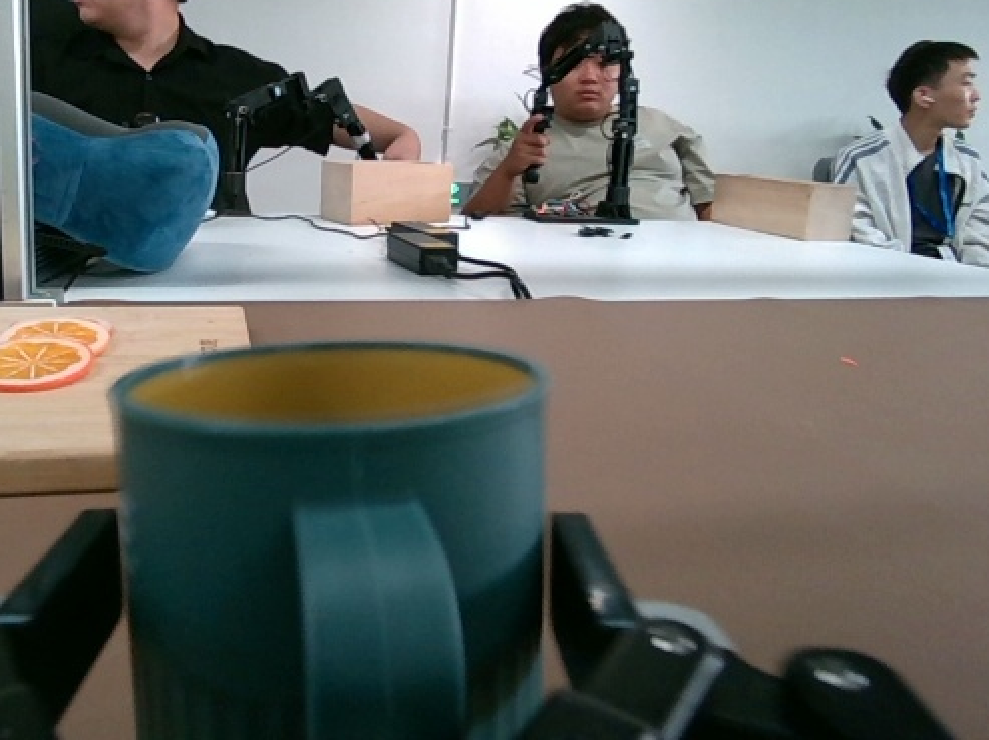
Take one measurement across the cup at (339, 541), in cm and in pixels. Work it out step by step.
Real size ~ 6.7 cm
Endpoints: (123, 541), (540, 541)
Size in pixels = 540 - 123 = 417 px
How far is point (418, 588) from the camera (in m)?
0.099
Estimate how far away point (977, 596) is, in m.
0.263
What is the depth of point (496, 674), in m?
0.118
